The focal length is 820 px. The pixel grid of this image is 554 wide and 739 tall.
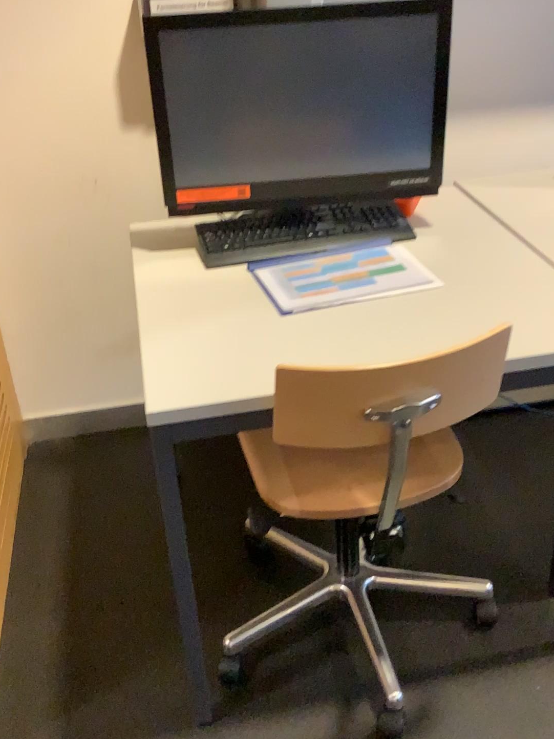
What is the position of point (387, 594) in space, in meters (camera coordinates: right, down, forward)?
(0.25, 0.50, 1.85)

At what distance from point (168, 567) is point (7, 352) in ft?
3.59

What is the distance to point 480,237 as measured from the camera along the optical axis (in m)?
1.69

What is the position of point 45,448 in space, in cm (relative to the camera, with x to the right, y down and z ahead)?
(-67, 23, 240)

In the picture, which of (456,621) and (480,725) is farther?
(456,621)

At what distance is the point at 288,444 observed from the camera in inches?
49.6

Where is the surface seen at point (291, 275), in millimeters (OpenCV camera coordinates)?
(28, -179, 1558)

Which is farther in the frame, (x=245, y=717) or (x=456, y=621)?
(x=456, y=621)

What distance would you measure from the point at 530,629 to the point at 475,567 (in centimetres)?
18

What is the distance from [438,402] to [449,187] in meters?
0.99

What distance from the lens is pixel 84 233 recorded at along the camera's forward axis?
7.04 feet

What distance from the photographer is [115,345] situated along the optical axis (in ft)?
7.69

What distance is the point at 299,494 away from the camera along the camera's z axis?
57.2 inches

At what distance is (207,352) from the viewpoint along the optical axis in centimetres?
134

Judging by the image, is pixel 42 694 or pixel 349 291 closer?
pixel 349 291

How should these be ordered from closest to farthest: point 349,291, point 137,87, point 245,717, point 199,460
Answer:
point 349,291, point 245,717, point 137,87, point 199,460

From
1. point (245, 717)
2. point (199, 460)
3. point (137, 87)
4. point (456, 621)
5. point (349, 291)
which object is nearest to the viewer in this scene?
point (349, 291)

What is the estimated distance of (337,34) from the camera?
60.4 inches

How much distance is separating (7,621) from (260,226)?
103 cm

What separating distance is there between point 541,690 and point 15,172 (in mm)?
1673

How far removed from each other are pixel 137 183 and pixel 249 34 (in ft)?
2.26

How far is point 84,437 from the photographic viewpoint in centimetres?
242

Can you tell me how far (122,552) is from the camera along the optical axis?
6.55ft
